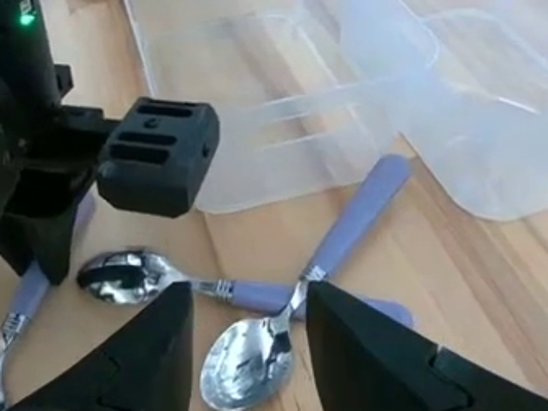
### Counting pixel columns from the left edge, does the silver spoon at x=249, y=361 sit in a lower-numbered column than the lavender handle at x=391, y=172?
yes

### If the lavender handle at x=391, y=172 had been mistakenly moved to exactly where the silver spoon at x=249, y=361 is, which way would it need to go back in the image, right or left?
right

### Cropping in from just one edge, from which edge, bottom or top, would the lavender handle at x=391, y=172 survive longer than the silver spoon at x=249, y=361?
bottom

